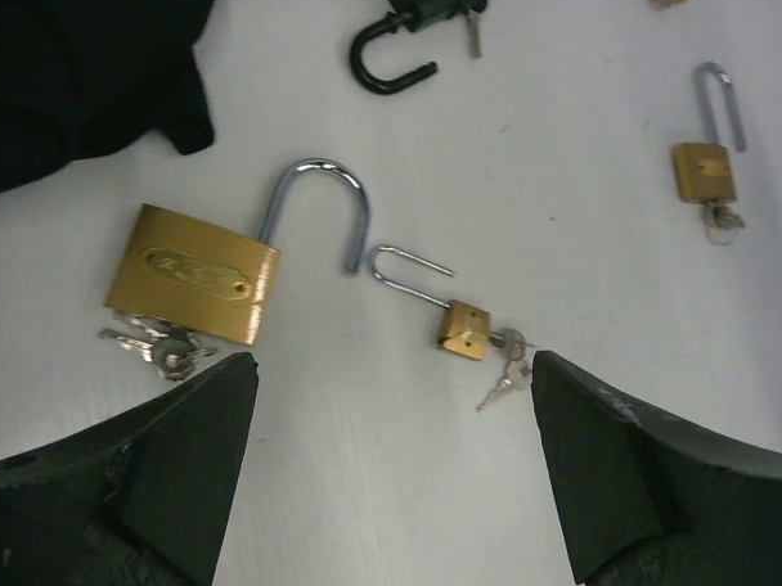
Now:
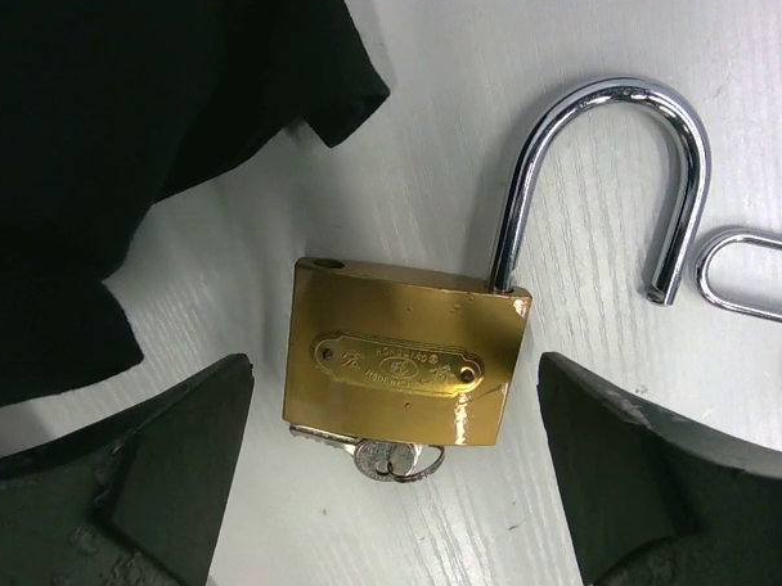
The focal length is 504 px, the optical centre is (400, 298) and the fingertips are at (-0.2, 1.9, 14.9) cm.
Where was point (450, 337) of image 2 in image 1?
[232, 261]
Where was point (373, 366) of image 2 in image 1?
[180, 269]
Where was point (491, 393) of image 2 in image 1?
[254, 305]
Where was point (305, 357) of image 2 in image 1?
[134, 259]
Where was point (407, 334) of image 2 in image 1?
[205, 253]
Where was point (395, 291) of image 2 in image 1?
[203, 226]
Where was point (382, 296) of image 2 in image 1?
[195, 227]
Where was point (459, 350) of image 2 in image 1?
[237, 270]
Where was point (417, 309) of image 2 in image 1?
[214, 239]
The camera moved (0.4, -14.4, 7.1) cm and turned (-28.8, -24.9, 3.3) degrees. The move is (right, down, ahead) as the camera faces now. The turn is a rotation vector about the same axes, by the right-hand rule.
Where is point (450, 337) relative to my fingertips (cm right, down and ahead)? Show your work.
In image 1: (232, 261)
Lens distortion: small
Without the rotation = (232, 261) rotated by (28.8, 24.9, -3.3) degrees = (442, -18)
Parallax in y = -18 − 337 = -355 px
Pixels from centre = -18 − 298 = -316 px
Depth = (focal length × move down − pixels from centre × move ahead) ÷ parallax = (504 × (-14.4) − (-316) × 7.1) ÷ (-355) = (-7257.6 − (-2243.6)) ÷ (-355) = -5014 ÷ (-355) = 14.1 cm
Right of the camera = (x − centre x) × depth ÷ focal length = (450 − 400) × 14.1 ÷ 504 = 1.4 cm
Down from the camera = (y − centre y) × depth ÷ focal length = (337 − 298) × 14.1 ÷ 504 = 1.1 cm
Offset = (right, down, depth) − fingertips = (1.4, 1.1, 14.1) − (-0.2, 1.9, 14.9) = (1.6, -0.8, -0.8) cm
Between the fingers? maybe
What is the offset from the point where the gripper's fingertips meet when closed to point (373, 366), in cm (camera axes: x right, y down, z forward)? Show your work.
In image 1: (180, 269)
Lens distortion: small
Without the rotation = (180, 269) rotated by (28.8, 24.9, -3.3) degrees = (391, 3)
Parallax in y = 3 − 366 = -363 px
Pixels from centre = 3 − 298 = -295 px
Depth = (focal length × move down − pixels from centre × move ahead) ÷ parallax = (504 × (-14.4) − (-295) × 7.1) ÷ (-363) = (-7257.6 − (-2094.5)) ÷ (-363) = -5163.1 ÷ (-363) = 14.2 cm
Right of the camera = (x − centre x) × depth ÷ focal length = (373 − 400) × 14.2 ÷ 504 = -0.8 cm
Down from the camera = (y − centre y) × depth ÷ focal length = (366 − 298) × 14.2 ÷ 504 = 1.9 cm
Offset = (right, down, depth) − fingertips = (-0.8, 1.9, 14.2) − (-0.2, 1.9, 14.9) = (-0.6, 0.0, -0.7) cm
Between the fingers? yes
